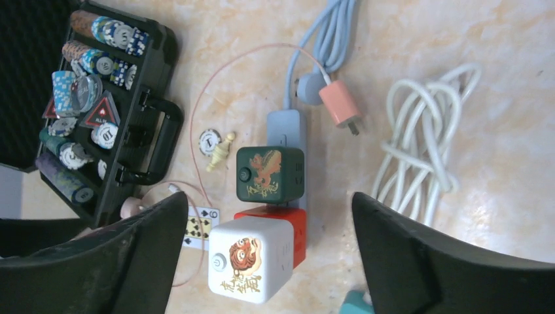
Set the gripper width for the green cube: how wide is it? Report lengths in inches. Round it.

3 inches.

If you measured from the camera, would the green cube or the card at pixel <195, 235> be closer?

The green cube.

